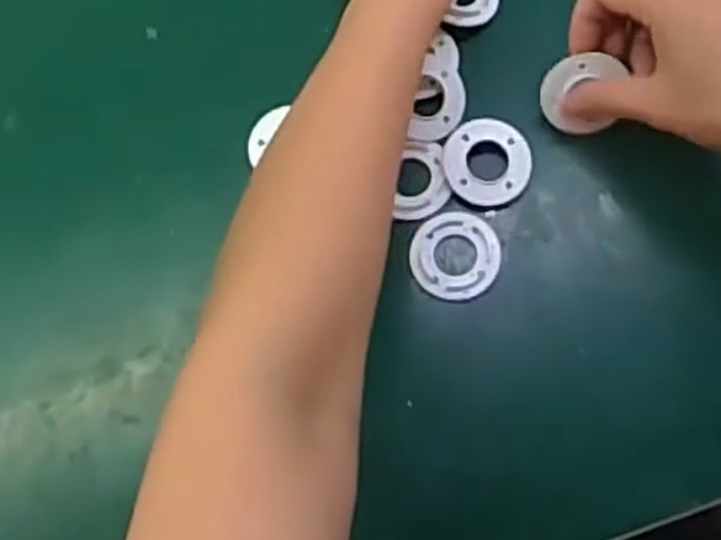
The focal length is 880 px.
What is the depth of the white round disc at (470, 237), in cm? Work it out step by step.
Endpoints: (408, 256), (502, 256)
True span ≈ 4.7 cm
Span in the image = 502 - 408 = 94 px
Distance from the camera = focal length · true span / span in the image = 880 · 4.7 / 94 = 44.0 cm
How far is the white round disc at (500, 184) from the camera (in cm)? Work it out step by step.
Endpoints: (441, 164), (532, 164)
True span ≈ 4.6 cm
Span in the image = 532 - 441 = 91 px
Distance from the camera = focal length · true span / span in the image = 880 · 4.6 / 91 = 44.5 cm
